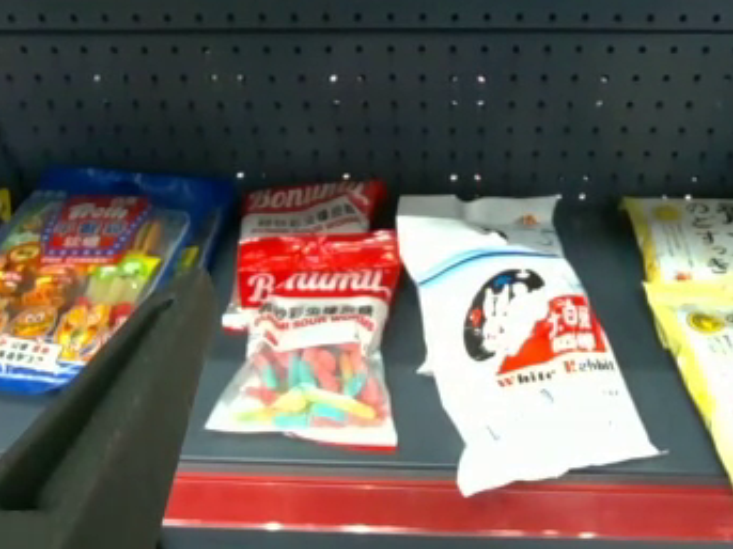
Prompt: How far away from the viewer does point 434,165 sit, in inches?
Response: 23.1 inches

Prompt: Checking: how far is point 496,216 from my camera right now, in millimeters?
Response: 558 millimeters

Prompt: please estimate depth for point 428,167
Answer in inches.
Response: 23.2 inches

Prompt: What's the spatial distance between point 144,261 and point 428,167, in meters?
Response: 0.235 meters

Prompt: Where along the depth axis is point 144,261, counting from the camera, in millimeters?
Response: 529 millimeters

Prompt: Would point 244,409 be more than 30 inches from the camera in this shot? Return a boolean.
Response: False

